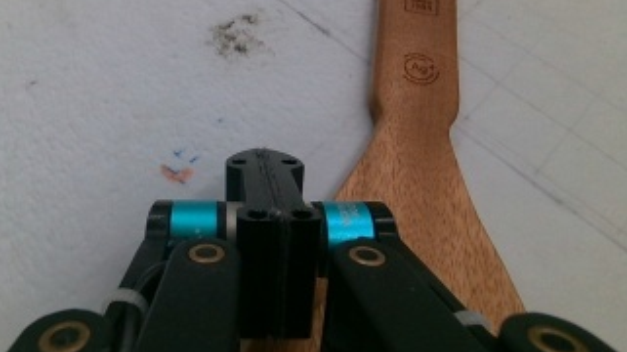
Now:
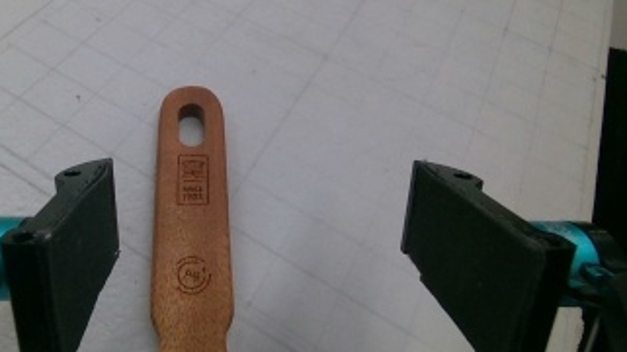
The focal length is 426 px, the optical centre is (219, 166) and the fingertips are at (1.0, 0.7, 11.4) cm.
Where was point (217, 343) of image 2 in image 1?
[442, 130]
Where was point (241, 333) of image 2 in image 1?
[458, 138]
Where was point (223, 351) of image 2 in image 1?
[446, 139]
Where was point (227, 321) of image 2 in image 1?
[452, 116]
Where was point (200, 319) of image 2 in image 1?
[426, 106]
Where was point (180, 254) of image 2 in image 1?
[407, 50]
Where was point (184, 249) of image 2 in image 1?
[412, 46]
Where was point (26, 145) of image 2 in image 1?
out of view
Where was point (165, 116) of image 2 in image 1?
out of view
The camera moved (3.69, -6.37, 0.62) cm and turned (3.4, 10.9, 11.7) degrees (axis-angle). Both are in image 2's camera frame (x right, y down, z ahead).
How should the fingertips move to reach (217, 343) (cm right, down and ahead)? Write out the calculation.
Match in image 1: (442, 130)
Lens distortion: small
With the camera's turn undone = (442, 130) rotated by (-3.4, -10.9, -11.7) degrees = (338, 124)
Shift in y = 124 - 343 = -219 px
Pixels from centre = 124 - 166 = -42 px
Depth = (focal length * move down - pixels from centre * move ahead) / shift = (426 * (-6.37) - (-42) * 0.62) / (-219) = (-2713.62 - (-26.04)) / (-219) = -2687.58 / (-219) = 12.3 cm
Right of the camera = (x - centre x) * depth / focal length = (217 - 219) * 12.3 / 426 = -0.1 cm
Down from the camera = (y - centre y) * depth / focal length = (343 - 166) * 12.3 / 426 = 5.1 cm
From the fingertips = (right, down, depth) - fingertips = (-0.1, 5.1, 12.3) - (1.0, 0.7, 11.4) = (-1.1, 4.4, 0.9) cm
Between the fingers? no
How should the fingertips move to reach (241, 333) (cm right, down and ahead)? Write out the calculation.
Match in image 1: (458, 138)
Lens distortion: small
With the camera's turn undone = (458, 138) rotated by (-3.4, -10.9, -11.7) degrees = (353, 128)
Shift in y = 128 - 333 = -205 px
Pixels from centre = 128 - 166 = -38 px
Depth = (focal length * move down - pixels from centre * move ahead) / shift = (426 * (-6.37) - (-38) * 0.62) / (-205) = (-2713.62 - (-23.56)) / (-205) = -2690.06 / (-205) = 13.1 cm
Right of the camera = (x - centre x) * depth / focal length = (241 - 219) * 13.1 / 426 = 0.7 cm
Down from the camera = (y - centre y) * depth / focal length = (333 - 166) * 13.1 / 426 = 5.1 cm
From the fingertips = (right, down, depth) - fingertips = (0.7, 5.1, 13.1) - (1.0, 0.7, 11.4) = (-0.3, 4.4, 1.7) cm
Between the fingers? no
